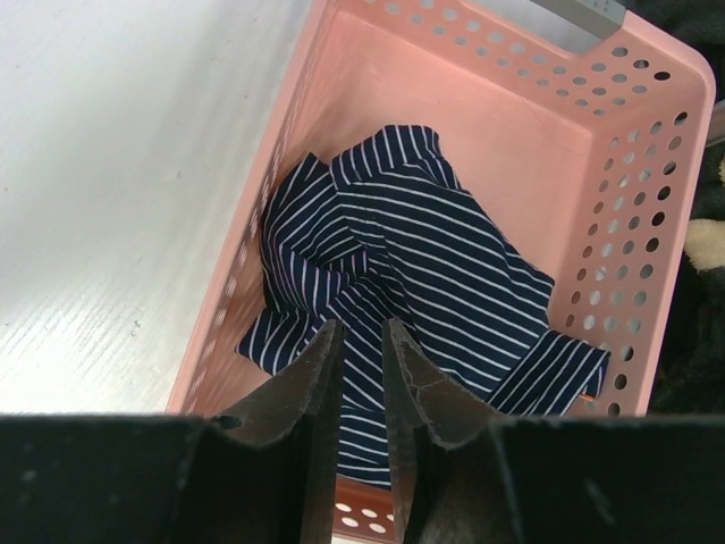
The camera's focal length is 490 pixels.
Hit the pink basket near column 571, row 130 sideways toward the nearest side edge of the frame. Which way is that, right or left?
=> right
Does a rightward nudge carry the pink basket near column 571, row 130 away from the centre or toward the centre of the image?
=> away from the centre
